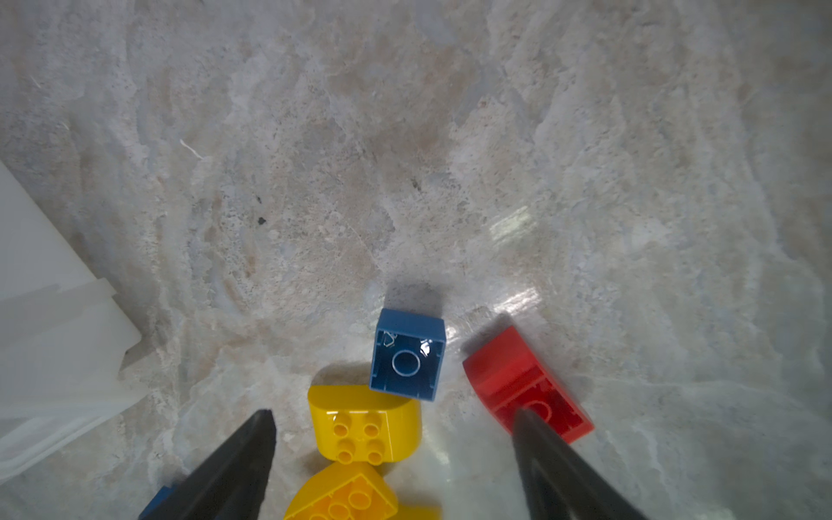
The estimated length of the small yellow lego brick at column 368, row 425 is 5.8 centimeters.
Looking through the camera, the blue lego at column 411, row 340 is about 13.8 centimeters away.
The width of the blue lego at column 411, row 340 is 3.2 centimeters.
